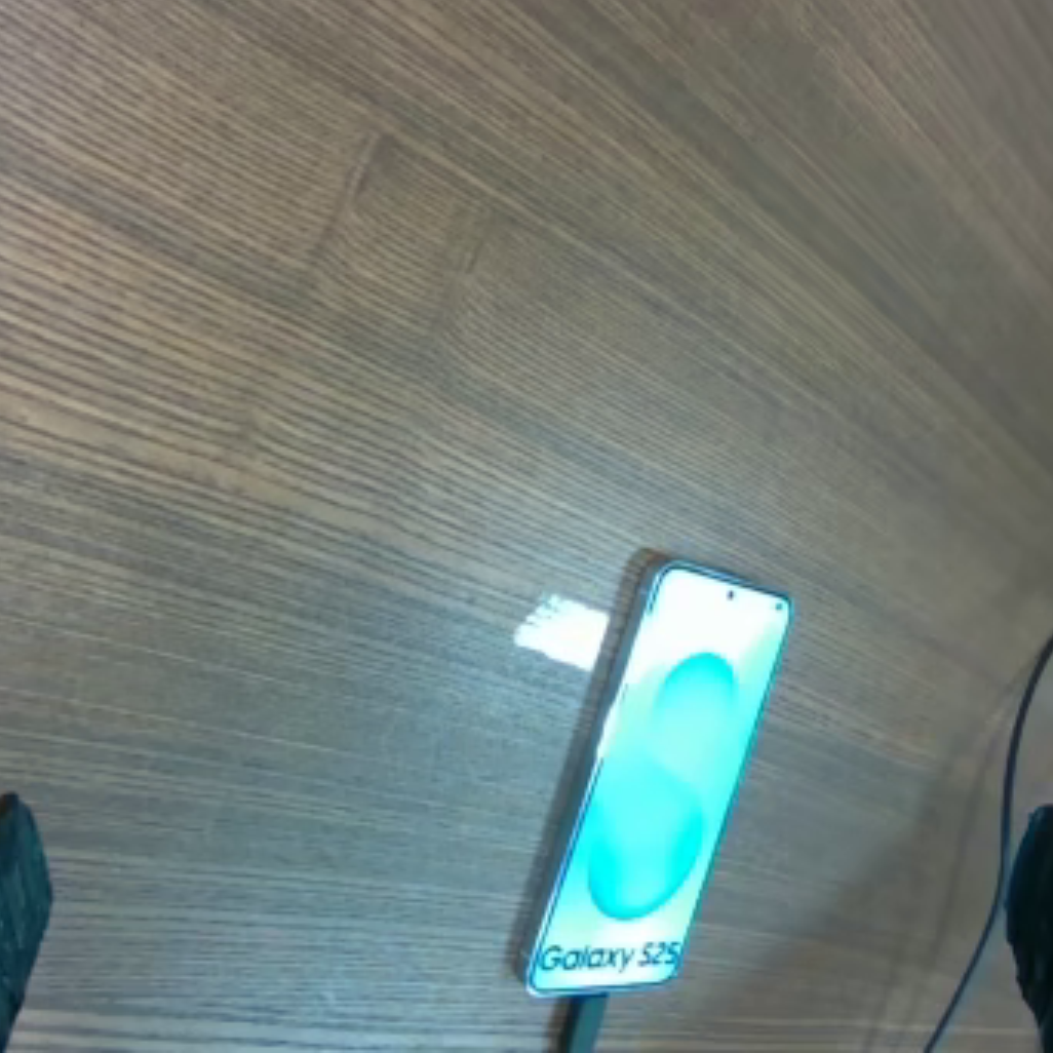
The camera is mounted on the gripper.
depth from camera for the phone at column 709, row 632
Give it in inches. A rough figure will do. Estimated at 13 inches.
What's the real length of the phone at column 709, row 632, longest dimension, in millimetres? I make the phone at column 709, row 632 about 146 millimetres.
